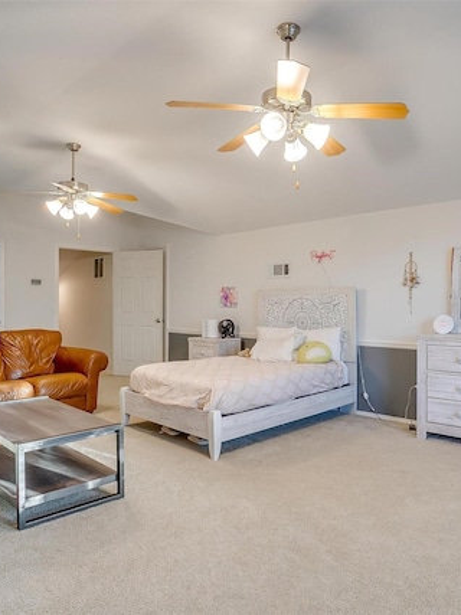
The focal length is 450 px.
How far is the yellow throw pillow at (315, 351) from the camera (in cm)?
472.7
